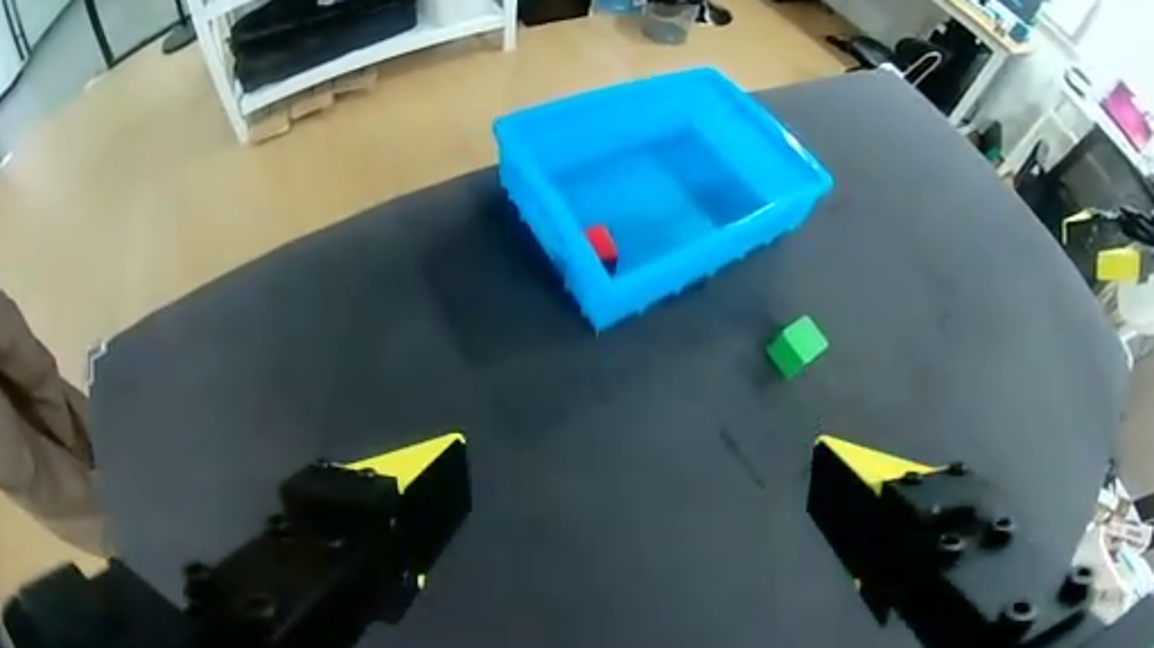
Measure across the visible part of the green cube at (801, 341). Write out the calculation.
True size ≈ 4.2 cm
Endpoints: (776, 365), (818, 327)
Apparent size = sqrt((818 - 776)^2 + (365 - 327)^2) = 57 px
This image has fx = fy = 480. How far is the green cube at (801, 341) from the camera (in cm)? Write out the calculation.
Distance from the camera = focal length * true size / apparent size = 480 * 4.2 / 57 = 35.4 cm
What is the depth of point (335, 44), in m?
1.27
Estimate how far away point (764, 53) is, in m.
2.10
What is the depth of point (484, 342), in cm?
31.0
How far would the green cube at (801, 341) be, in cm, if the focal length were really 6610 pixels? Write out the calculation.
Distance from the camera = focal length * true size / apparent size = 6610 * 4.2 / 57 = 487.1 cm
